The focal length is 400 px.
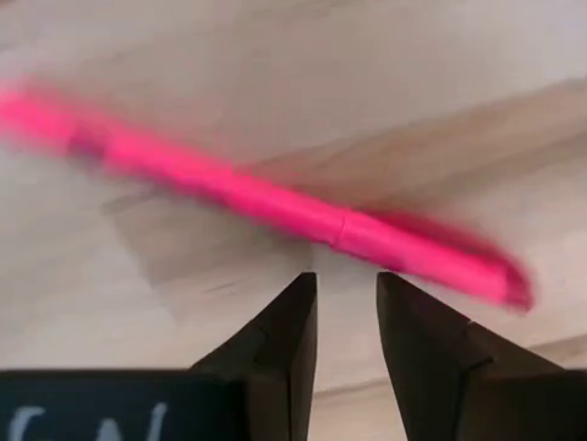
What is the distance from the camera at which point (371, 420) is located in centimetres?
16.4

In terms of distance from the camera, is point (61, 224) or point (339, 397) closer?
point (61, 224)

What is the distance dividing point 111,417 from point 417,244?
86 millimetres

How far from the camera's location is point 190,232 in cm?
10.7

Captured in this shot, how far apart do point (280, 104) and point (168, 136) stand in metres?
0.03

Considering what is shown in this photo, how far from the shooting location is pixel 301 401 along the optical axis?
7.3 cm

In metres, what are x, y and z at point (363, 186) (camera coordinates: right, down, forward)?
(0.018, -0.009, 0.102)

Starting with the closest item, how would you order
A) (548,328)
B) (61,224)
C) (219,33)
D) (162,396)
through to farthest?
(162,396) < (219,33) < (61,224) < (548,328)

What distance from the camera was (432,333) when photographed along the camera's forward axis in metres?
0.07

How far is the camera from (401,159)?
0.10 m

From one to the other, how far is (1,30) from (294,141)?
0.06 m

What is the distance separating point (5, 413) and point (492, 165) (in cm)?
10.5

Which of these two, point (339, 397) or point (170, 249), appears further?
point (339, 397)

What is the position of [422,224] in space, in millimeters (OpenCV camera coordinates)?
(36, 1, 109)

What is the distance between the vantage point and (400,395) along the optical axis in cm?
8.5

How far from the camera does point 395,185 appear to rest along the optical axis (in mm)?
102

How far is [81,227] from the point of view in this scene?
0.344 ft

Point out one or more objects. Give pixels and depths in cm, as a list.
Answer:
- pink marker (251, 202): 9.7 cm
